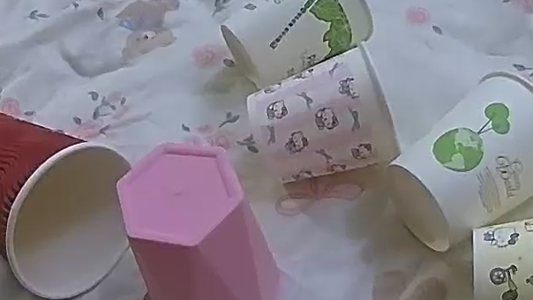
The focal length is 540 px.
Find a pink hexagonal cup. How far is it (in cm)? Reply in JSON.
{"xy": [199, 250], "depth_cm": 19.8}
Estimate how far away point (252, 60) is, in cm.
33.0
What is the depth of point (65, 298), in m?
0.284
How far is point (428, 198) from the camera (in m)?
0.244
